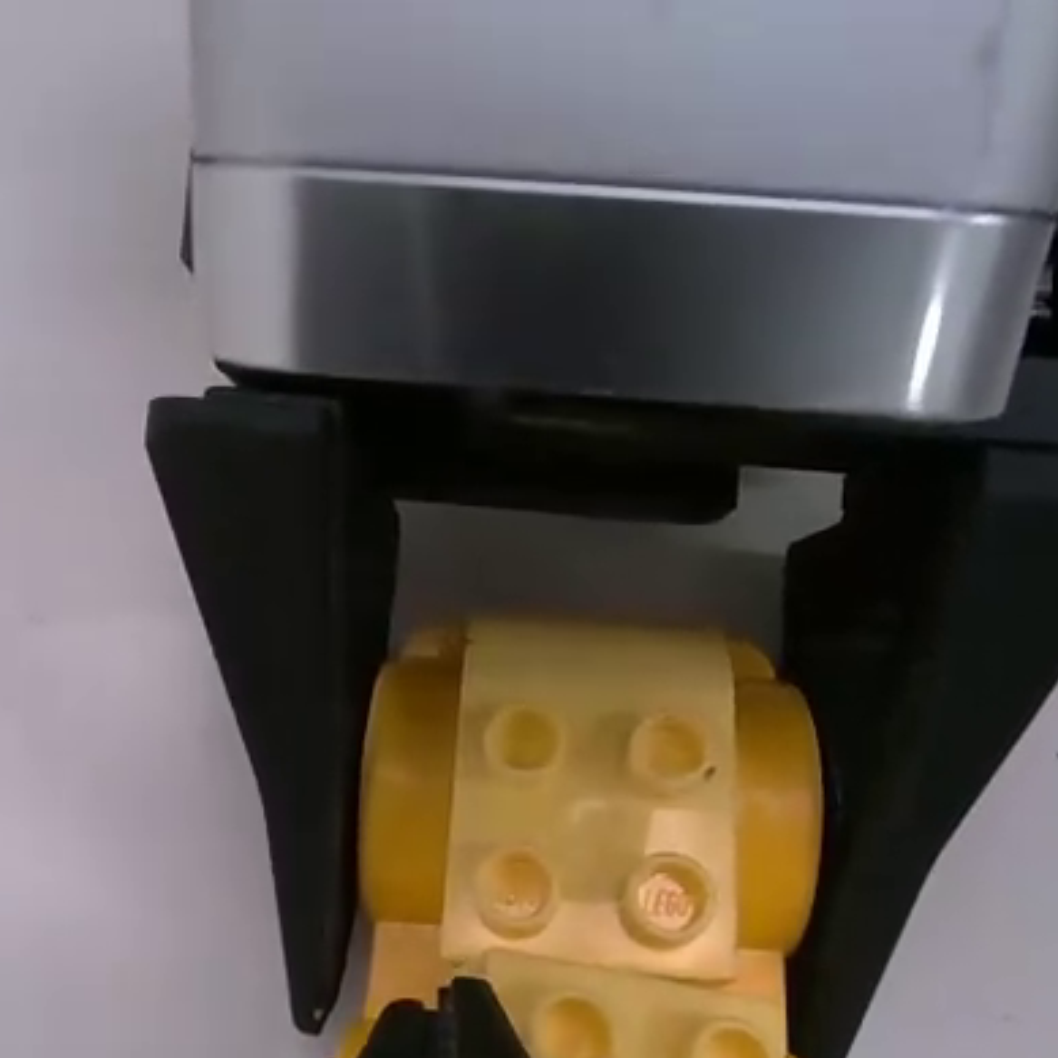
How far off is the pale yellow block seen at x=594, y=762 from whoever took this picture? (Unit: meters)
0.120
need width of the pale yellow block seen at x=594, y=762
(Unit: meters)
0.031
